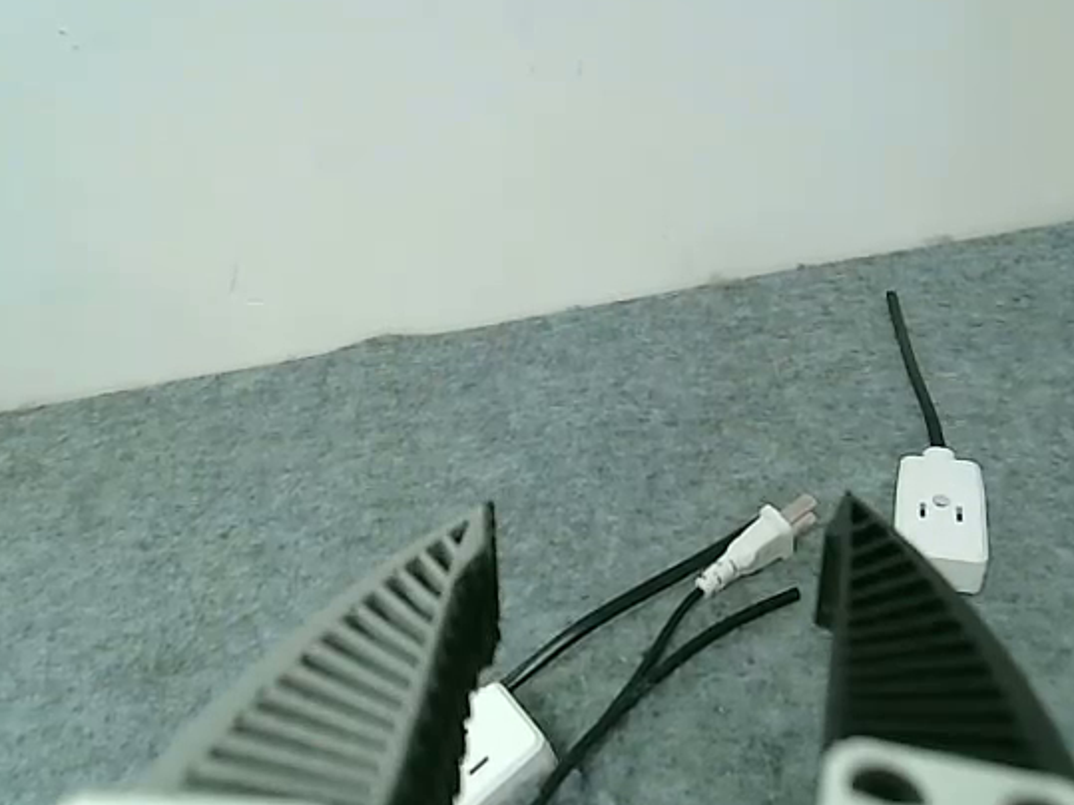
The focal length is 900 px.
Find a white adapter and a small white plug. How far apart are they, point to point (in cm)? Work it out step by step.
White adapter: at (941, 499), depth ≈ 32.0 cm
Small white plug: at (768, 538), depth ≈ 31.9 cm
Gap across the image ≈ 6.3 cm
Depth gap = 32.0 - 31.9 = 0.1 cm
Straight-line distance = √(gap across the image² + depth gap²) = √(6.3² + 0.1²) = 6.3 cm
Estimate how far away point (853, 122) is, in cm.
44.6
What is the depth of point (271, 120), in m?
0.42
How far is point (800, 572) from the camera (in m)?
0.33
